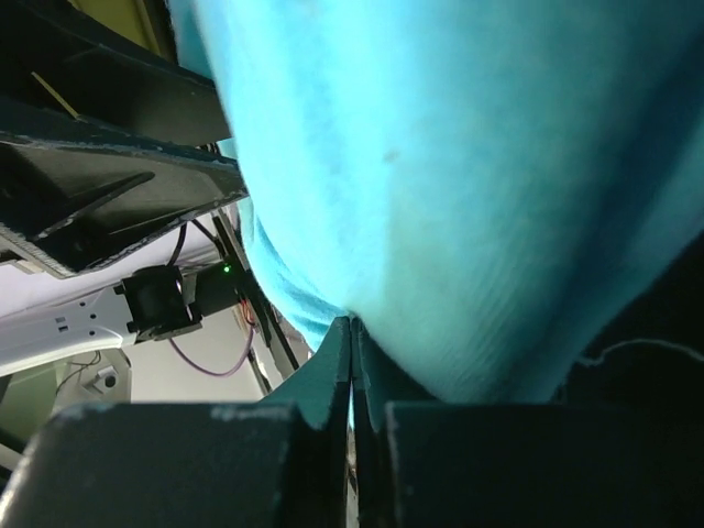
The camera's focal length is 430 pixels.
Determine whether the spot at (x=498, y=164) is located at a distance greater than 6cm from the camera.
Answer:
Yep.
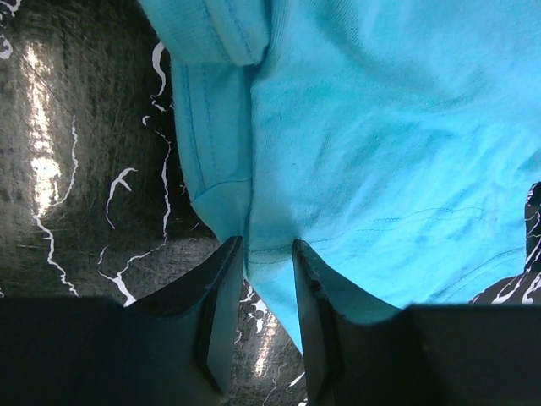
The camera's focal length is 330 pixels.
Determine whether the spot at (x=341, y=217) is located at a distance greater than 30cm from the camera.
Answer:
Nope.
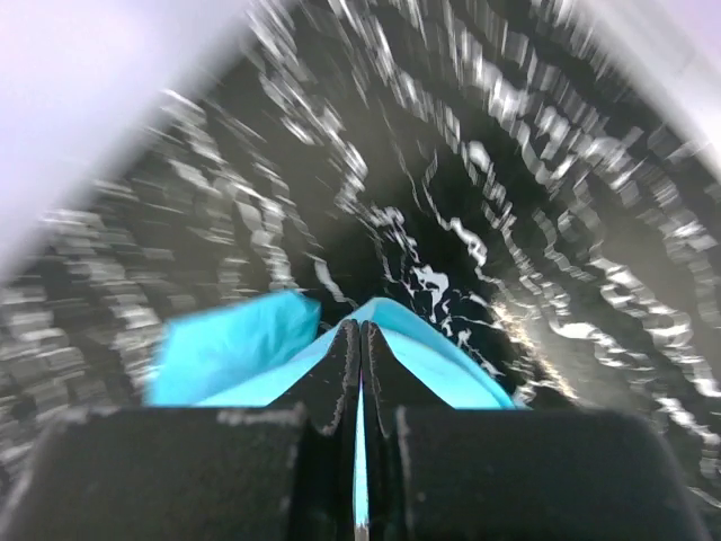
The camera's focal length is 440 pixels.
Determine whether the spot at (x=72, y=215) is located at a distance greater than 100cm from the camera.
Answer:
Nope.
